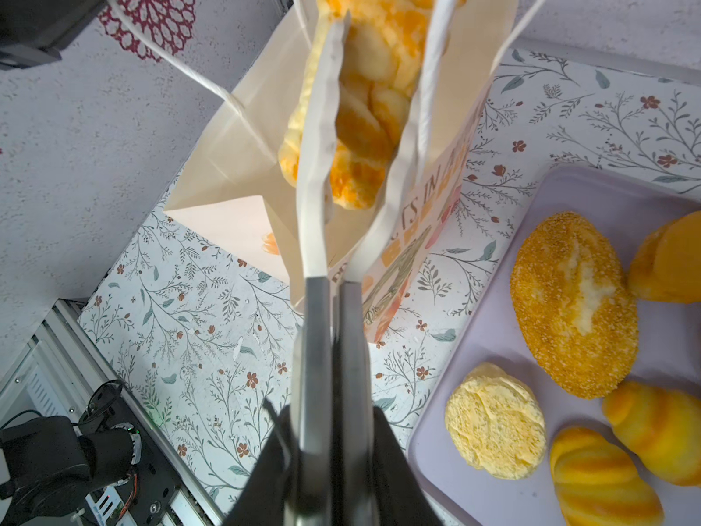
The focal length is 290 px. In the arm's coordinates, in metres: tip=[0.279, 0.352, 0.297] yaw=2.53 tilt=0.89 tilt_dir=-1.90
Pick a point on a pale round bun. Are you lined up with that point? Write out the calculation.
Pale round bun: pixel (494, 419)
Going straight down, the gripper lands at: (407, 392)
Offset right in the image ≈ 0.079 m
Offset up in the image ≈ -0.019 m
Image right, in the arm's axes = (cos(yaw), sin(yaw)) = (cos(2.53), sin(2.53)) = (-0.819, 0.574)
Image up, in the arm's axes = (-sin(yaw), cos(yaw)) = (-0.574, -0.819)
Move = offset right × image right + offset up × image up = 0.079 × (-0.819, 0.574) + (-0.019) × (-0.574, -0.819) = (-0.054, 0.061) m
New position = tip + move = (0.279, 0.352) + (-0.054, 0.061) = (0.225, 0.413) m
Length of the move = √((-0.054)² + 0.061²) = 0.081 m
Lined up (within 0.02 m)? 0.081 ≥ 0.02, so no
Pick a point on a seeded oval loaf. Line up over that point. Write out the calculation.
Seeded oval loaf: pixel (575, 305)
Going straight down, the gripper lands at: (407, 392)
Offset right in the image ≈ 0.161 m
Offset up in the image ≈ 0.070 m
Image right, in the arm's axes = (cos(yaw), sin(yaw)) = (cos(2.53), sin(2.53)) = (-0.819, 0.574)
Image up, in the arm's axes = (-sin(yaw), cos(yaw)) = (-0.574, -0.819)
Move = offset right × image right + offset up × image up = 0.161 × (-0.819, 0.574) + 0.070 × (-0.574, -0.819) = (-0.172, 0.035) m
New position = tip + move = (0.279, 0.352) + (-0.172, 0.035) = (0.107, 0.387) m
Length of the move = √((-0.172)² + 0.035²) = 0.176 m
Lined up before the move (within 0.02 m)? 0.176 ≥ 0.02, so no
